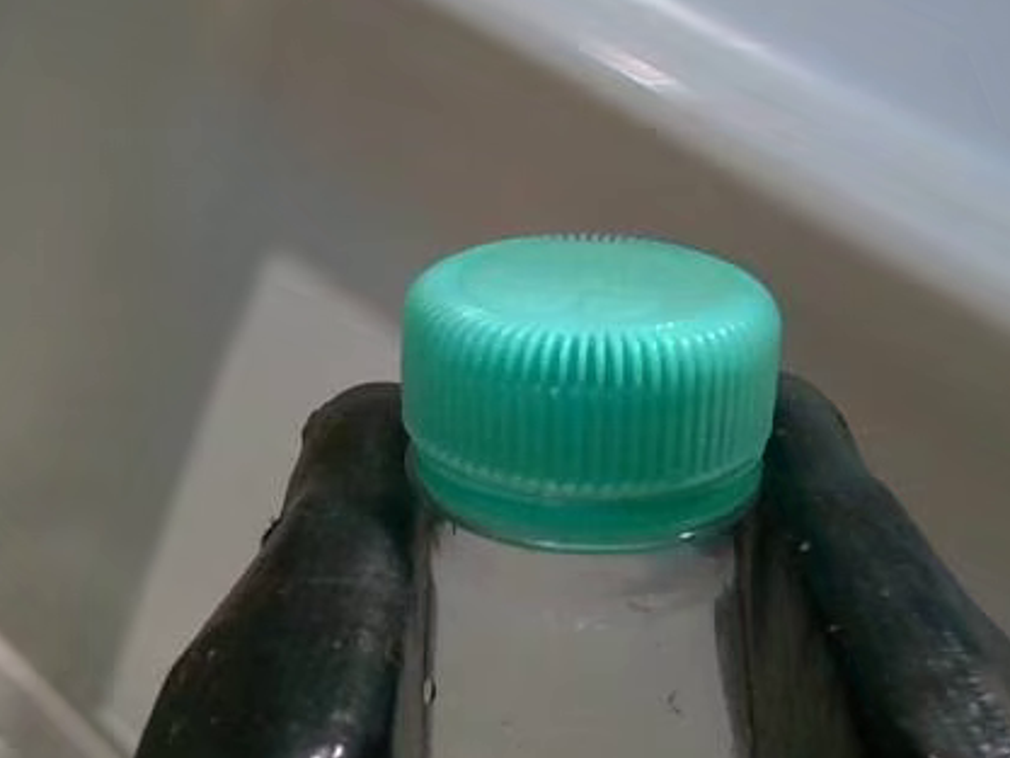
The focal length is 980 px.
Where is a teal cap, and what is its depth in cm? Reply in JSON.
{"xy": [589, 376], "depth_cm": 6.6}
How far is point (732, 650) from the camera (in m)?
0.080
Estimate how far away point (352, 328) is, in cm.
27.5
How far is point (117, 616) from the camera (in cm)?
35.4
